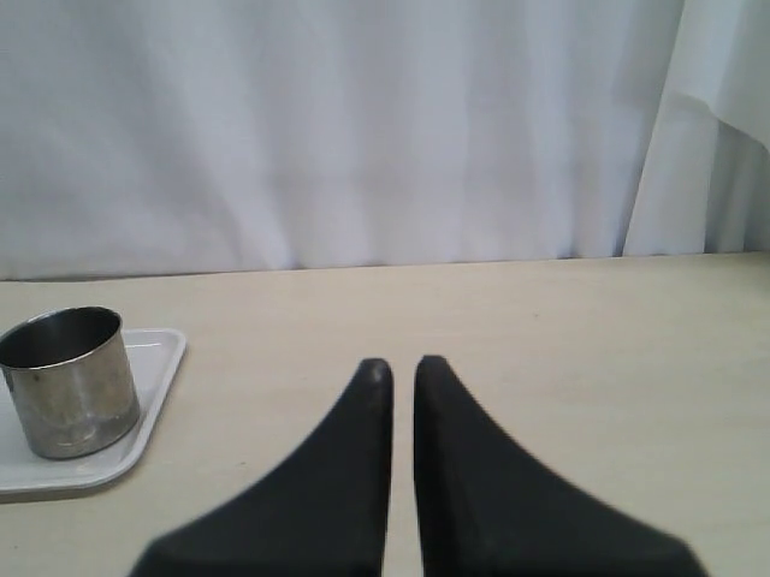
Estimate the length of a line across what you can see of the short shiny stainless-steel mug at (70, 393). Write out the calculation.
Real size ≈ 11.1 cm
Edge pixels: (54, 311), (83, 455)
Size in the image = sqrt((83 - 54)^2 + (455 - 311)^2) = 147 px
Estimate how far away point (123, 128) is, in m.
0.640
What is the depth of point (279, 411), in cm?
47.0
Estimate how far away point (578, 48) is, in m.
0.631
